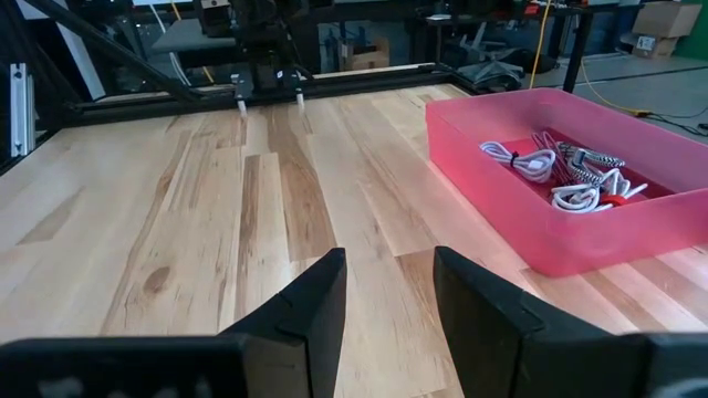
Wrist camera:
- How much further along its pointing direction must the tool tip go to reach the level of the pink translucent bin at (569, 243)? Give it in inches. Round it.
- 5 inches
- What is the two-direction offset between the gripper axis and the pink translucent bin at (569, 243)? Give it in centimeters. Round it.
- Right 14 centimeters and down 6 centimeters
